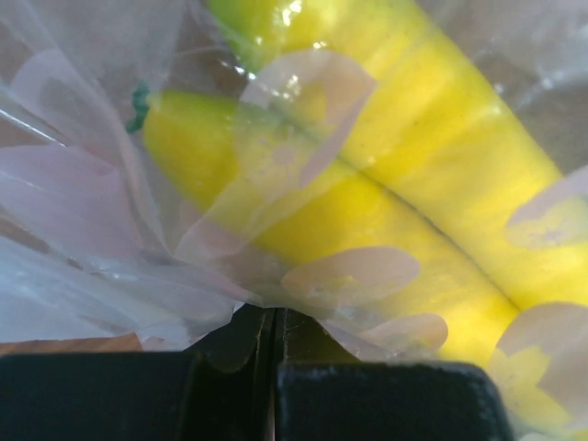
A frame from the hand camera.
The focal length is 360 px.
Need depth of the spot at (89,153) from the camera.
approx. 11cm
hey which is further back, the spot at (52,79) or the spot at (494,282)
the spot at (494,282)
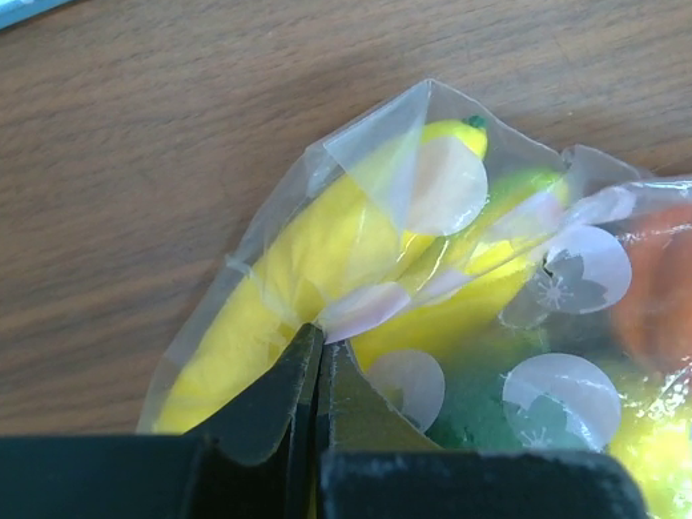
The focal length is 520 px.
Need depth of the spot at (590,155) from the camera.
approx. 17cm
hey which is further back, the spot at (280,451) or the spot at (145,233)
the spot at (145,233)
